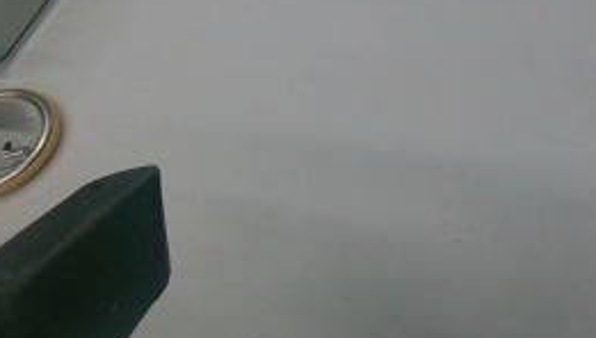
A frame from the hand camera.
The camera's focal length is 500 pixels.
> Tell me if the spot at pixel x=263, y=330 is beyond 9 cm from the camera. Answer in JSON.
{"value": true}
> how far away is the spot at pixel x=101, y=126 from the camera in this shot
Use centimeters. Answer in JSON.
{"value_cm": 18.1}
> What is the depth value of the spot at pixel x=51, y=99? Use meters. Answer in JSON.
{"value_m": 0.191}
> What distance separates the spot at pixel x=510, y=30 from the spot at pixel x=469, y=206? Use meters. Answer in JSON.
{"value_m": 0.076}
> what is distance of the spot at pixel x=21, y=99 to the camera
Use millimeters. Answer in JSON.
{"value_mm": 192}
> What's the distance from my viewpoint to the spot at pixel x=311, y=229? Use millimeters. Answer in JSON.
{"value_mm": 151}
